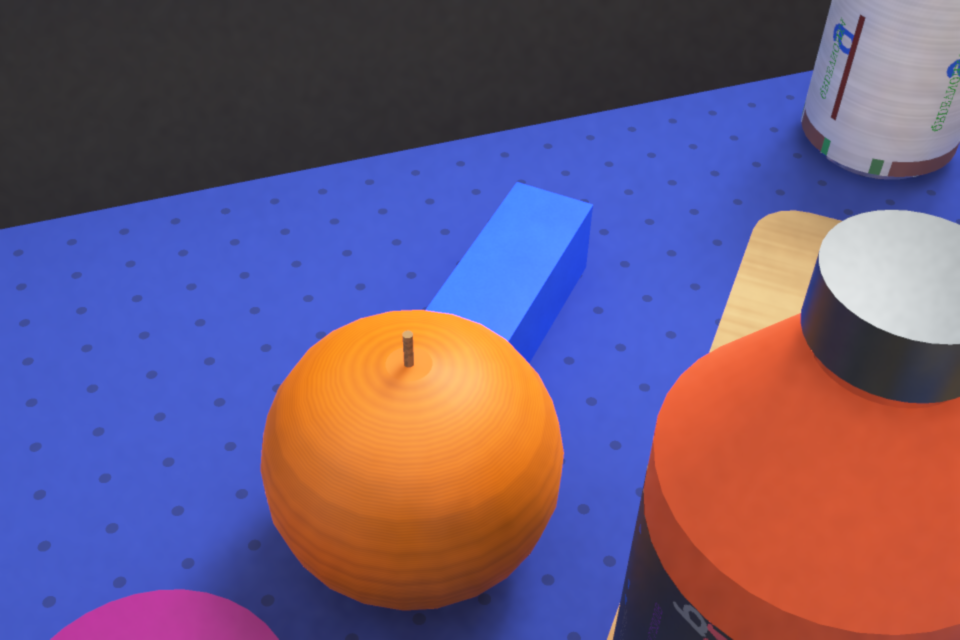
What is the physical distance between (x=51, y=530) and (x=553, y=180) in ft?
0.734

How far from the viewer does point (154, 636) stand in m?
0.275

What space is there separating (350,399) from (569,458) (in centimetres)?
9.9

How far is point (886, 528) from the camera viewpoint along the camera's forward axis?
0.175 meters

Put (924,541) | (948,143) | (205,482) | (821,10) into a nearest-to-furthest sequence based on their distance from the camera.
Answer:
(924,541) → (205,482) → (948,143) → (821,10)

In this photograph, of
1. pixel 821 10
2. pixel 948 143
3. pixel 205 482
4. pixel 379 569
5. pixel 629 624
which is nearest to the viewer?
pixel 629 624

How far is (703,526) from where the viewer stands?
189mm

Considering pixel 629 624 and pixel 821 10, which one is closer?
pixel 629 624

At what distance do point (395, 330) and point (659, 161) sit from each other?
20.3 centimetres

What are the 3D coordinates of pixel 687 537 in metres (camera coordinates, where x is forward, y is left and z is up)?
(0.192, -0.036, -0.038)

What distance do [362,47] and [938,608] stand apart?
443 millimetres

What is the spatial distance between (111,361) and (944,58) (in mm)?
306

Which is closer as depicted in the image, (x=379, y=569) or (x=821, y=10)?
(x=379, y=569)

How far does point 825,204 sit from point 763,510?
0.271 meters

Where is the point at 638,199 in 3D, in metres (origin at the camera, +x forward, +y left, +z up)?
(0.428, -0.061, 0.047)

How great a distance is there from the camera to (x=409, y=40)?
0.566 meters

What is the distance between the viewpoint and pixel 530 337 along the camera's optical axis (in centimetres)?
35.7

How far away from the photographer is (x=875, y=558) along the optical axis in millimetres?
176

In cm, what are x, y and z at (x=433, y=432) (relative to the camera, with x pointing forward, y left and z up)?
(25.8, 1.1, -2.6)

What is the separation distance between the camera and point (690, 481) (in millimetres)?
193

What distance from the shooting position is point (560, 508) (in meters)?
0.327

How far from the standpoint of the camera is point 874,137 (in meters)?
0.421
